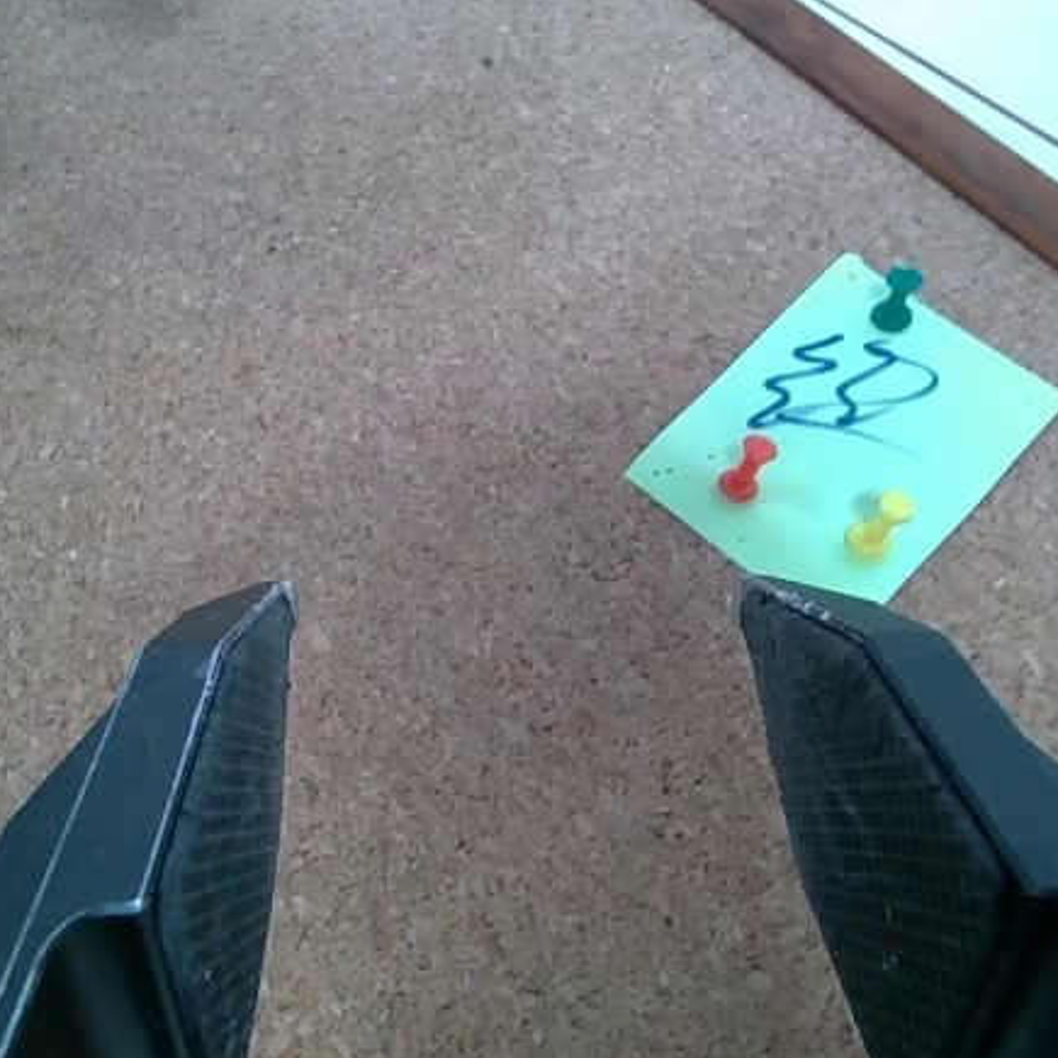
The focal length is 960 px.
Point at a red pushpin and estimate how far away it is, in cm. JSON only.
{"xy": [738, 482], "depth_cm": 18.0}
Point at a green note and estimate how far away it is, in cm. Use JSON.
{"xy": [923, 409], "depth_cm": 18.8}
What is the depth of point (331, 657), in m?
0.174
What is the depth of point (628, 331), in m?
0.202
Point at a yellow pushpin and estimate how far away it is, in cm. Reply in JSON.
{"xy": [869, 541], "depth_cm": 17.5}
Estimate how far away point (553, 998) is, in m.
0.146
